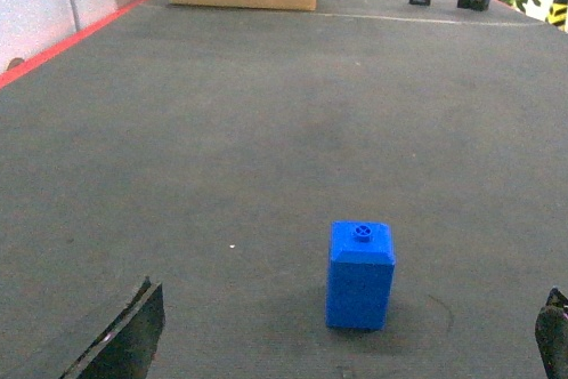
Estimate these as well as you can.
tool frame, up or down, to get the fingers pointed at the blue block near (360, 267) down
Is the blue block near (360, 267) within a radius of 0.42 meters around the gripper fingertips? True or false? true
